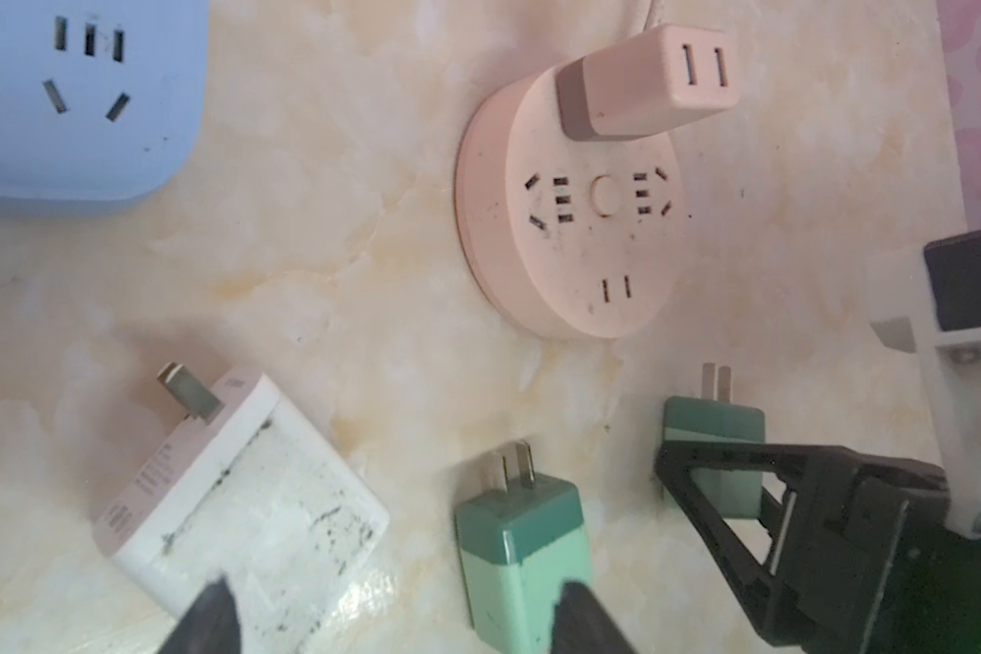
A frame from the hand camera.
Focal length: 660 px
Q: how far are the fingertips from the white square adapter at (242, 505)?
1. 15.5 centimeters 2. 7.8 centimeters
2. 7.8 centimeters

Q: how far are the fingertips from the round power strip at (569, 213)?
1. 8.2 centimeters 2. 16.8 centimeters
2. 16.8 centimeters

Q: how far are the fingertips from the mint green plug at (517, 525)?
1. 13.1 centimeters 2. 7.2 centimeters
1. 13.1 centimeters

